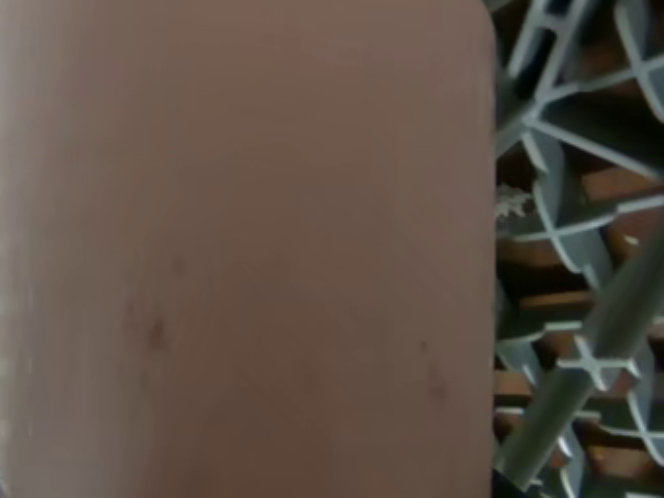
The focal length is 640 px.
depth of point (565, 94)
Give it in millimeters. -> Close to 184 millimeters.
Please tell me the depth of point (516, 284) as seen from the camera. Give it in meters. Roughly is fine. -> Close to 0.24 meters.
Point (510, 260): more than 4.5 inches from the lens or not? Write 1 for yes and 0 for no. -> 1
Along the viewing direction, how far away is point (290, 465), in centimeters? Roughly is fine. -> The camera is 6 centimeters from point (290, 465).
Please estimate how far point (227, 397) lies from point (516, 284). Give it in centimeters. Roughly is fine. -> Approximately 20 centimeters.
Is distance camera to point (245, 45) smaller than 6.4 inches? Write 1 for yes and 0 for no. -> 1
